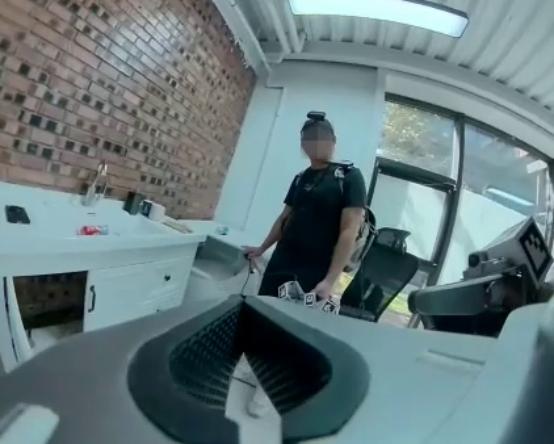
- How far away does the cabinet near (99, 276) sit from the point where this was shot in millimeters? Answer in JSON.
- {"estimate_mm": 539}
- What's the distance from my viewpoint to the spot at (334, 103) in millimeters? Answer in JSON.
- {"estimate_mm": 1773}
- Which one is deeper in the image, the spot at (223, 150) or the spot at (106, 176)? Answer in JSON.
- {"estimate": "spot at (223, 150)"}
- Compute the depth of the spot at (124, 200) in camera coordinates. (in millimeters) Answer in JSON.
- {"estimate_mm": 975}
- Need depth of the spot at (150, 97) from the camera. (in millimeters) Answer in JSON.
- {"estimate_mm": 887}
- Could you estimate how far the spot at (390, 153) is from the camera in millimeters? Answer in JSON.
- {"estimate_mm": 1963}
